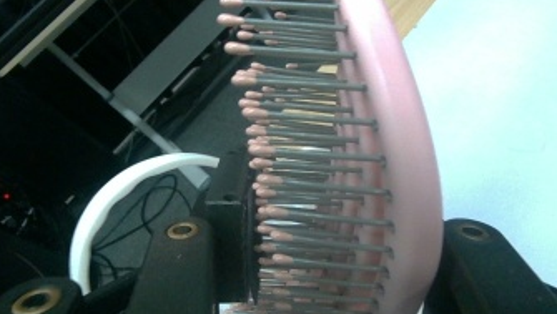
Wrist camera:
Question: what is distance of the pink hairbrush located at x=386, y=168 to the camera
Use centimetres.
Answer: I'd say 6.4 cm.

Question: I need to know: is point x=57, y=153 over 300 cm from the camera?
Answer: Nope

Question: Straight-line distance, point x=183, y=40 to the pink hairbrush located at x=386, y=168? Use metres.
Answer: 1.636 m

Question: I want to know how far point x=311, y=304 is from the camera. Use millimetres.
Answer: Approximately 84 mm.

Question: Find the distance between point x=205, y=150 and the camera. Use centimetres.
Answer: About 159.1 cm.

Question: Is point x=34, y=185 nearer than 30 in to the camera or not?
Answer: Nope

